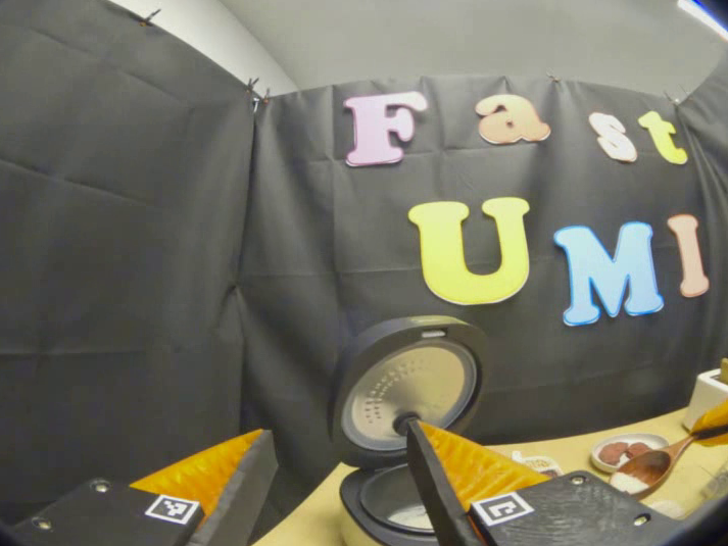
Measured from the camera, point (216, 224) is 92.8 centimetres away.
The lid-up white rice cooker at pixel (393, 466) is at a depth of 39.4 centimetres.
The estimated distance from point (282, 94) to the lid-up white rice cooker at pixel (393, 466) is 146.3 centimetres.
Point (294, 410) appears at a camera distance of 90.8 centimetres.
